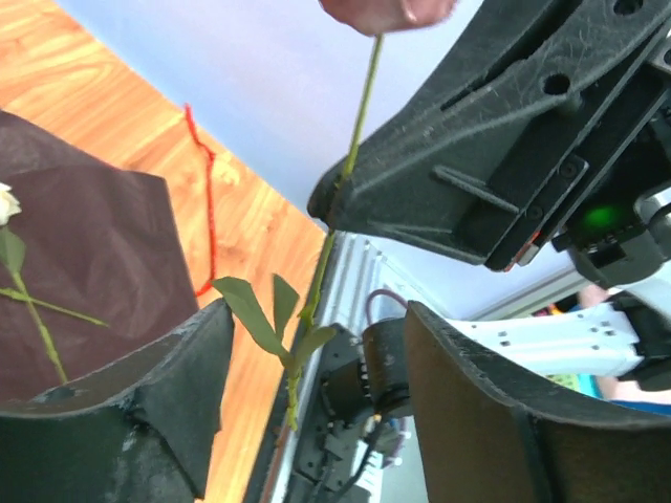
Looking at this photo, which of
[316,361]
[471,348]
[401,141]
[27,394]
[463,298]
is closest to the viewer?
[471,348]

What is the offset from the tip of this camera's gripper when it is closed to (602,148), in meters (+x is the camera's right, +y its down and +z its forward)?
(0.100, -0.055, 0.013)

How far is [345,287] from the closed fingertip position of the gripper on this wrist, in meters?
0.506

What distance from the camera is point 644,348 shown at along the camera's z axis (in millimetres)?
429

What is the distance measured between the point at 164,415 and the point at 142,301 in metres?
0.357

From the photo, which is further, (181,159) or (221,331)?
(181,159)

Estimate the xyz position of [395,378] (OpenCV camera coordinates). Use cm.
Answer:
(5.5, 11.8, 42.1)

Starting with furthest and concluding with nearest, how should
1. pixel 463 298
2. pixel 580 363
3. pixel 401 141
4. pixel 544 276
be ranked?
pixel 463 298 → pixel 544 276 → pixel 580 363 → pixel 401 141

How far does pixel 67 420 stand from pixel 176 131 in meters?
0.583

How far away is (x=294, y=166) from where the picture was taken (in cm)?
69.9

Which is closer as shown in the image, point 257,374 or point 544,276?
point 257,374

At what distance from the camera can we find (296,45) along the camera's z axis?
1.941 ft

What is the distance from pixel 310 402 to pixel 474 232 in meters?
0.370

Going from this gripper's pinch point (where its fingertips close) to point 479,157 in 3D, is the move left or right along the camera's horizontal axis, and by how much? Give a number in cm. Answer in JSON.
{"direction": "right", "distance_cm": 5.1}

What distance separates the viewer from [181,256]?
45.7cm

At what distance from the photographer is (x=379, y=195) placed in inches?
4.85

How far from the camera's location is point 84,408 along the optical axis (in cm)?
6.1

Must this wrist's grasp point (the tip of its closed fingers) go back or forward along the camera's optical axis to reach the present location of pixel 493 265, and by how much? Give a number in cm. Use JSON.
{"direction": "forward", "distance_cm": 2.4}

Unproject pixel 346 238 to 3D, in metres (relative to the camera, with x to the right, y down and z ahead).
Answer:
(0.017, -0.021, 0.726)

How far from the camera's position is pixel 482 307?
0.808 metres

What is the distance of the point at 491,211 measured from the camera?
162 mm

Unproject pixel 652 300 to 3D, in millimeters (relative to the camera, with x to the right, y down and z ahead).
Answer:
(250, 39, 361)

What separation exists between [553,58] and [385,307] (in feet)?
1.909

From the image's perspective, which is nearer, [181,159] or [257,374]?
[257,374]

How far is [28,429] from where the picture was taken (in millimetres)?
43

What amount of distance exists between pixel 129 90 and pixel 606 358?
0.606 metres

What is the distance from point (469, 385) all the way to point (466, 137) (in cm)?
7.3
